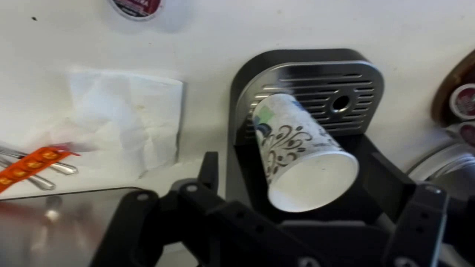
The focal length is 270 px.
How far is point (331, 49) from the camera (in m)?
0.343
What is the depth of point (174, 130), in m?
0.366
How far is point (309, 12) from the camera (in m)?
0.306
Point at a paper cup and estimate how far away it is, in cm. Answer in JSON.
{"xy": [296, 148], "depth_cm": 24.3}
